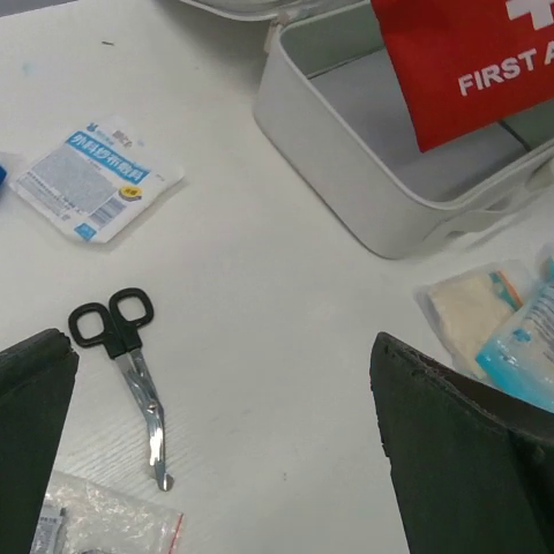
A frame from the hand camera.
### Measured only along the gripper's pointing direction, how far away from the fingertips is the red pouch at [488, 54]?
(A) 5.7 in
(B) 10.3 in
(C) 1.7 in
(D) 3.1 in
B

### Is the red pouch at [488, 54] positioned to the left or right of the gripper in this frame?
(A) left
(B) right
B

